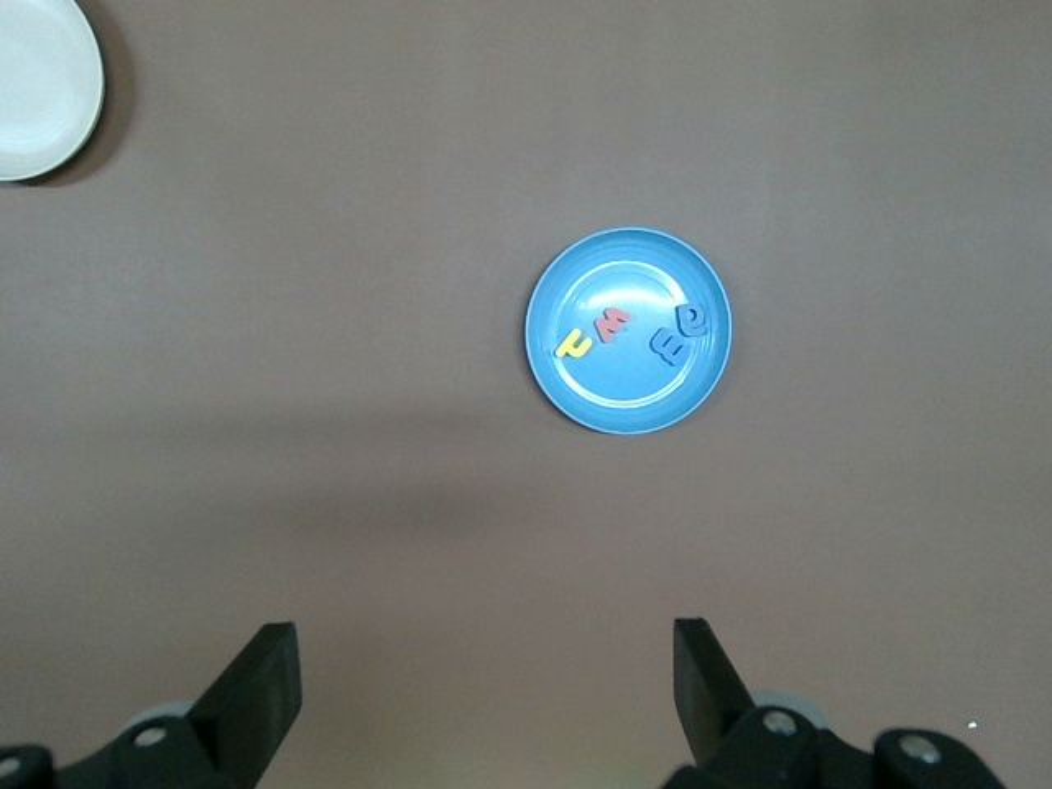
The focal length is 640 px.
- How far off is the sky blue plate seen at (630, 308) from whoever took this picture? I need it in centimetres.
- 62.3 centimetres
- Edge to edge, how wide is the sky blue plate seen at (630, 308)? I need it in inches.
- 7.7 inches
